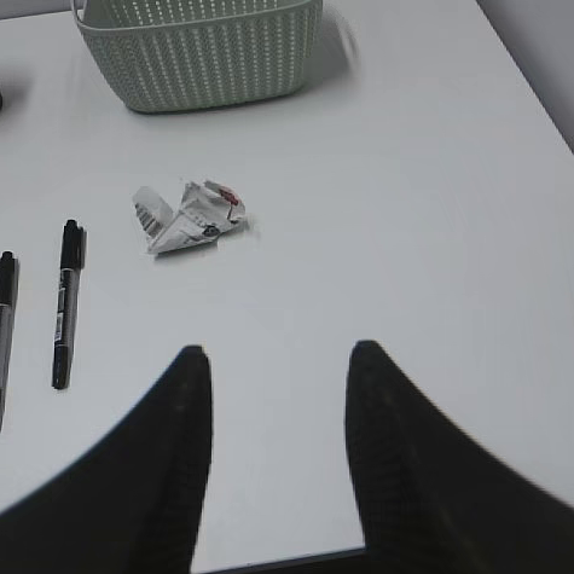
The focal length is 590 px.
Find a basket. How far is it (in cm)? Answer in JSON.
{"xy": [169, 54], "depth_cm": 47.5}
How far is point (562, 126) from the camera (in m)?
0.512
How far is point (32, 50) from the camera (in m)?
0.604
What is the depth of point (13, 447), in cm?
35.3
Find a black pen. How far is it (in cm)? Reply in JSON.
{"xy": [73, 248], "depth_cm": 43.5}
